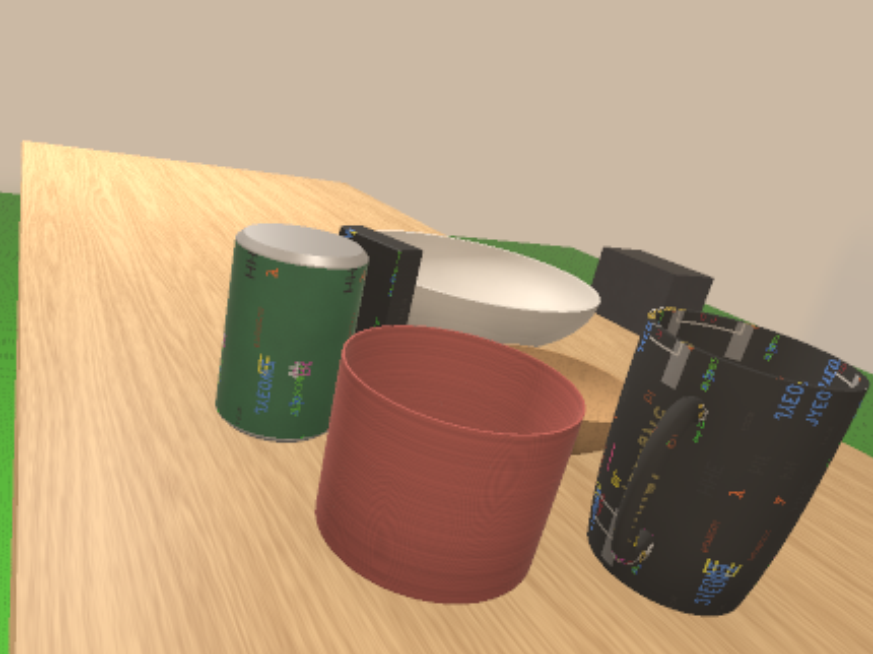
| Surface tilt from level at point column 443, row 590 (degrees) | 89 |
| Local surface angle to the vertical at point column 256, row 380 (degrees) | 0 |
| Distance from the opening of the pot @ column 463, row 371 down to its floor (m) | 0.081 |
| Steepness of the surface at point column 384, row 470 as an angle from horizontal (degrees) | 89 |
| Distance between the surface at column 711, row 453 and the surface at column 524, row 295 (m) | 0.412 |
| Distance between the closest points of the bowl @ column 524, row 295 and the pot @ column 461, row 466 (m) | 0.140 |
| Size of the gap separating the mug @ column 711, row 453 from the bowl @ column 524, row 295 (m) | 0.154 |
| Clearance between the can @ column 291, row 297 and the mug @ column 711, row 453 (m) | 0.145 |
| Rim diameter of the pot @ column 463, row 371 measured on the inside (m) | 0.110 |
